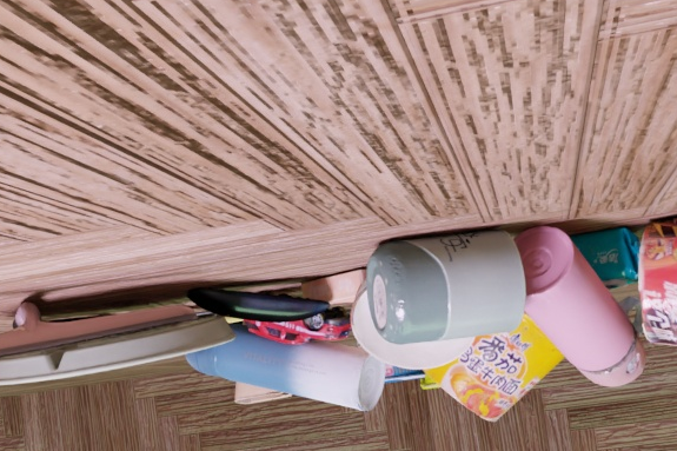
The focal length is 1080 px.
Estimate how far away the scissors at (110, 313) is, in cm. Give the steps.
Edges: (41, 318), (204, 312)
Real span across the line of sight ≈ 17.3 cm
Apparent span = sqrt((204 - 41)^2 + (318 - 312)^2) = 163 px
Depth = focal length * real span / apparent span = 1080 * 17.3 / 163 = 114.6 cm
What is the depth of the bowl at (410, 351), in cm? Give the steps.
Edges: (355, 299), (466, 351)
Real span across the line of sight ≈ 11.1 cm
Apparent span = sqrt((466 - 355)^2 + (351 - 299)^2) = 123 px
Depth = focal length * real span / apparent span = 1080 * 11.1 / 123 = 97.5 cm
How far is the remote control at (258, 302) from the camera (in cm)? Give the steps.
Edges: (186, 296), (328, 308)
Real span across the line of sight ≈ 13.3 cm
Apparent span = sqrt((328 - 186)^2 + (308 - 296)^2) = 143 px
Depth = focal length * real span / apparent span = 1080 * 13.3 / 143 = 100.4 cm
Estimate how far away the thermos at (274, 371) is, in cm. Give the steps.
Edges: (188, 354), (381, 396)
Real span across the line of sight ≈ 20.9 cm
Apparent span = sqrt((381 - 188)^2 + (396 - 354)^2) = 198 px
Depth = focal length * real span / apparent span = 1080 * 20.9 / 198 = 114.0 cm
